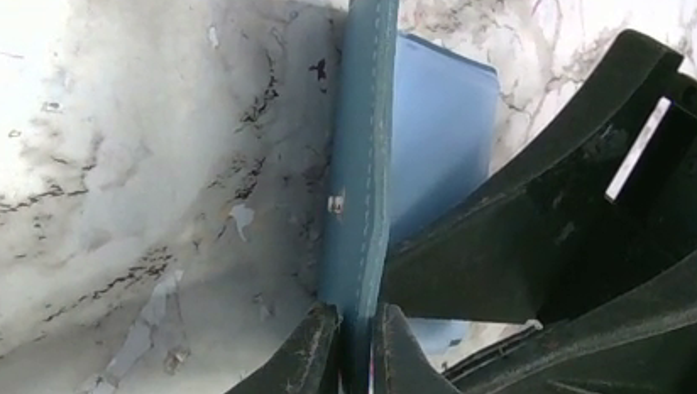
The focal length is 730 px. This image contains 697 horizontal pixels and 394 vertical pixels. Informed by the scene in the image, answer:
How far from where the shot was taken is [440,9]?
0.806ft

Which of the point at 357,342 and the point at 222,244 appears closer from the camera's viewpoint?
the point at 357,342

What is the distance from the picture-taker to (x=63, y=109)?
0.143 m

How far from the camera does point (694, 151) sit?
0.206m

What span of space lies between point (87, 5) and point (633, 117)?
152 mm

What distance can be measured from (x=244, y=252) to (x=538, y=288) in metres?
0.102

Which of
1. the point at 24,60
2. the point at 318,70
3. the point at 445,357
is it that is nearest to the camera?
the point at 24,60

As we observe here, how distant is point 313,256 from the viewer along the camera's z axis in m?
0.208

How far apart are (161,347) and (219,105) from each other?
2.25 inches

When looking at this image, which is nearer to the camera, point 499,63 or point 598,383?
point 598,383

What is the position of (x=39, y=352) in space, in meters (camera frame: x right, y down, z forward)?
(-0.060, 0.030, 0.144)

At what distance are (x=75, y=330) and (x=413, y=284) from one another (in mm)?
98

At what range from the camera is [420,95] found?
8.73 inches

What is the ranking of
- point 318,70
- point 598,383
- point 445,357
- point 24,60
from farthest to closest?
point 445,357
point 318,70
point 598,383
point 24,60

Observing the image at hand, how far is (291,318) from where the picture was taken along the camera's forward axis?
20.4 cm

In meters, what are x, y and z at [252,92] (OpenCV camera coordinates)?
(-0.023, -0.025, 0.182)

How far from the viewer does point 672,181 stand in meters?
0.211

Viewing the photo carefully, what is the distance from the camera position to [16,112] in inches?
5.33

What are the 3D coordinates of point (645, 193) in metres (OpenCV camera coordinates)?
(0.093, -0.001, 0.225)

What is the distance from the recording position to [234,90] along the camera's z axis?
17.7 cm

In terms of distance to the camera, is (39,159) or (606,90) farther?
(606,90)

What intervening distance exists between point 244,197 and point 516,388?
0.081 m

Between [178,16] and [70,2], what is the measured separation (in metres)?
0.026
